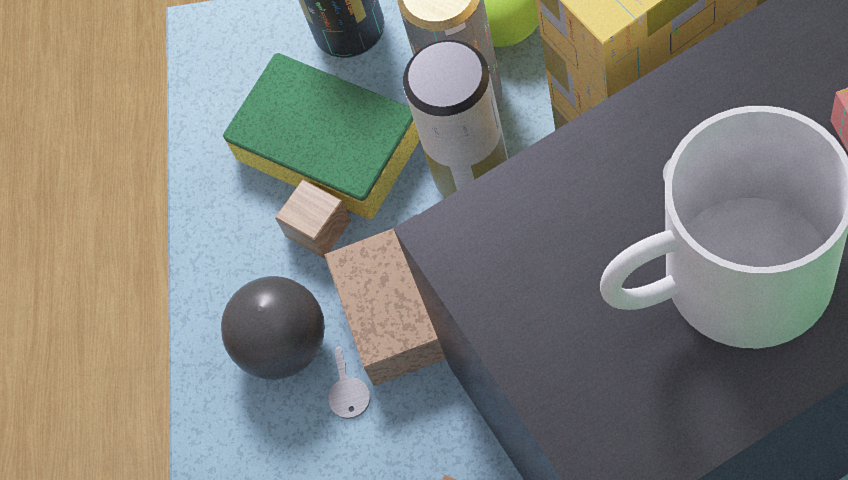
**Question:** For this image, determine the depth of the ball near (272,327).
1) 19 inches 2) 72 inches 3) 37 inches
**Answer:** 3)

**Question:** For this image, determine the depth of pixel (589,121).
1) 31 inches 2) 56 inches
**Answer:** 1)

**Question:** For this image, determine the depth of the key near (347,392).
1) 39 inches 2) 19 inches 3) 79 inches 4) 161 inches
**Answer:** 1)

